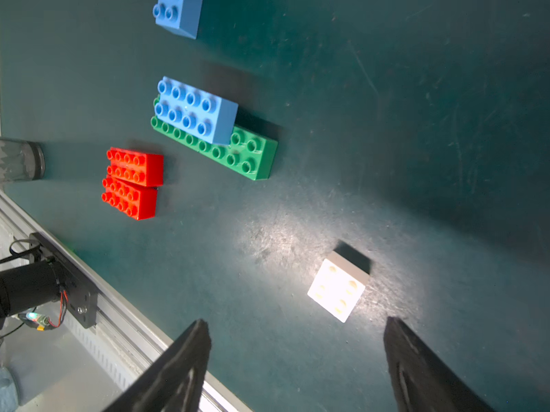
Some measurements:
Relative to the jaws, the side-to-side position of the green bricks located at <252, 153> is 1 inch left.
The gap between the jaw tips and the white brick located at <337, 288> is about 3 inches.
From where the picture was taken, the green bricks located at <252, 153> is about 7 inches away.
